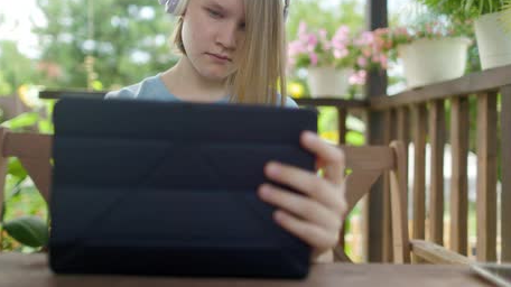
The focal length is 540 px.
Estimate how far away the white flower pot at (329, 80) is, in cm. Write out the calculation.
Edges: (306, 73), (352, 73)
Actual size ≈ 20.3 cm
Apparent size = 352 - 306 = 46 px
Distance from the camera = focal length * actual size / apparent size = 540 * 20.3 / 46 = 238.3 cm
